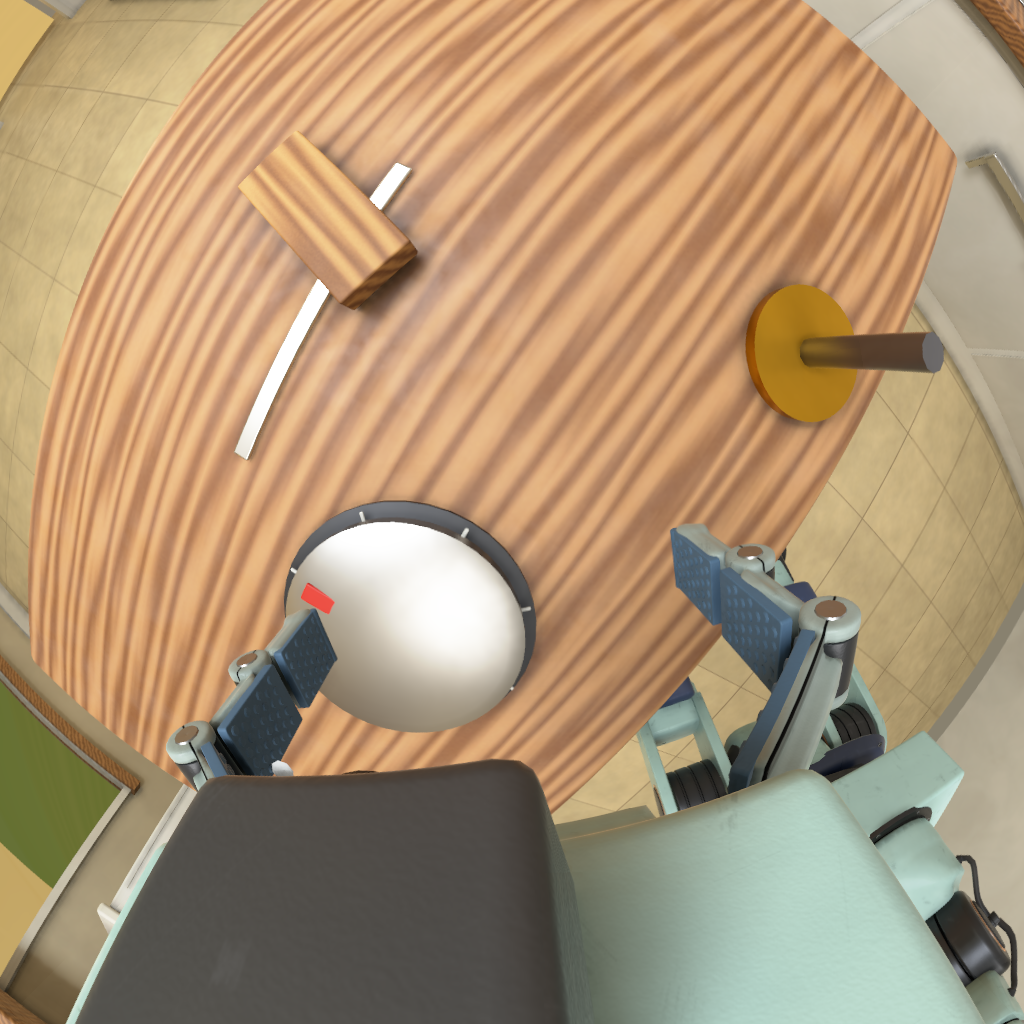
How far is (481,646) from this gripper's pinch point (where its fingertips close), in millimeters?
176

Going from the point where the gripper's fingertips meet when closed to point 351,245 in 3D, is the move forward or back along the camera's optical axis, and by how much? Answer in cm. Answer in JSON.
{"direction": "forward", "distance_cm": 7.8}

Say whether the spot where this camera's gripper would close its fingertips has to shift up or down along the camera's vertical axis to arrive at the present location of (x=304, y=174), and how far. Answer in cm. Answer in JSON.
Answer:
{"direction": "up", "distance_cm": 26.2}

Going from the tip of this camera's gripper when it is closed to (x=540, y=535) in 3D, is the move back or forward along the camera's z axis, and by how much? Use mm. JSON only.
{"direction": "forward", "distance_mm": 170}

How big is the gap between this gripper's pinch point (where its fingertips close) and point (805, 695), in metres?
0.12

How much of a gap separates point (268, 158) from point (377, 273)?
0.14 m

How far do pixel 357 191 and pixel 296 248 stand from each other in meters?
0.06

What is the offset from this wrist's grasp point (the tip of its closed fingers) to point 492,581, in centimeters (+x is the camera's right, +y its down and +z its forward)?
(-0.7, 1.6, 15.2)

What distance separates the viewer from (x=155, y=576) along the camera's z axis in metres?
0.34

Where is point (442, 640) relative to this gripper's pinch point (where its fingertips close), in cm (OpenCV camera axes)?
(-4.4, 6.1, 15.7)

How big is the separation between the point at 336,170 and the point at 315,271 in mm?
75

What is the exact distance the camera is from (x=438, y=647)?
12.88 inches

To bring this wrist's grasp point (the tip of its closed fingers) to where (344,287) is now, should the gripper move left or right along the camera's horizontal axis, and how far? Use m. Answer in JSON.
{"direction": "left", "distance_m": 0.099}

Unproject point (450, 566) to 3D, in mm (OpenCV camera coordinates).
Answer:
(-42, 38, 314)

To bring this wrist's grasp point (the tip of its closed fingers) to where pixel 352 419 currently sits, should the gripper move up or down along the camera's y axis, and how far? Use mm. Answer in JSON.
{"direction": "up", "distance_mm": 99}

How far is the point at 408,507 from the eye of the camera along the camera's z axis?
1.067 ft

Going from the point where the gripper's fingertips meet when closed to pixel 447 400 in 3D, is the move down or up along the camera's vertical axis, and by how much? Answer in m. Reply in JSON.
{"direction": "up", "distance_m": 0.110}

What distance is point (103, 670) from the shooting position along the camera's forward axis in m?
0.37

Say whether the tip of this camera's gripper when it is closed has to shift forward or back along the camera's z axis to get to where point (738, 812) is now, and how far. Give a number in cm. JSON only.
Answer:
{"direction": "back", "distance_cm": 13.1}

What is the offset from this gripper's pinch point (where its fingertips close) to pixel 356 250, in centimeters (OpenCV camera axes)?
(-9.1, -19.8, 7.9)
